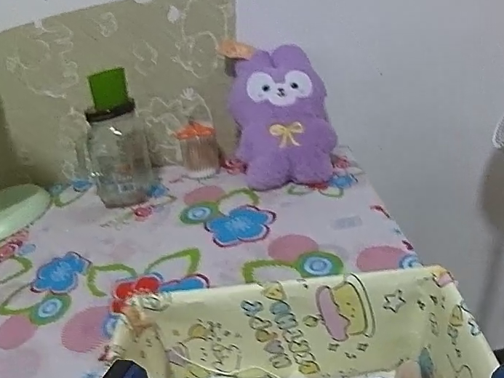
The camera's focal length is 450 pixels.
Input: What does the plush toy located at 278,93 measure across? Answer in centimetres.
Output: The plush toy located at 278,93 measures 12.4 cm across.
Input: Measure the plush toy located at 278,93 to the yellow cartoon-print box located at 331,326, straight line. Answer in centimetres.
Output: Between the plush toy located at 278,93 and the yellow cartoon-print box located at 331,326, the distance is 41.6 cm.
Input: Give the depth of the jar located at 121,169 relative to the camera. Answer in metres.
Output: Measured from the camera, the jar located at 121,169 is 0.558 m away.
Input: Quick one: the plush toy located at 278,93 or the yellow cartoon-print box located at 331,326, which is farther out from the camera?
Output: Between the plush toy located at 278,93 and the yellow cartoon-print box located at 331,326, the one that lies farther from the camera is the plush toy.
